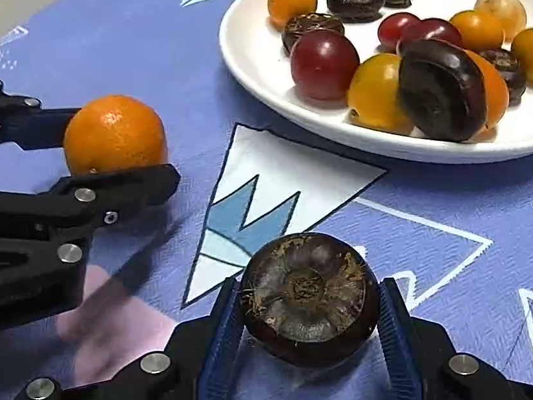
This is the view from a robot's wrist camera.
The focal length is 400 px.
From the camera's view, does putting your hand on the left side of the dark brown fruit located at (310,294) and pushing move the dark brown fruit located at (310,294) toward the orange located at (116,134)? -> No
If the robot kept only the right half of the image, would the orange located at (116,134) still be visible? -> No
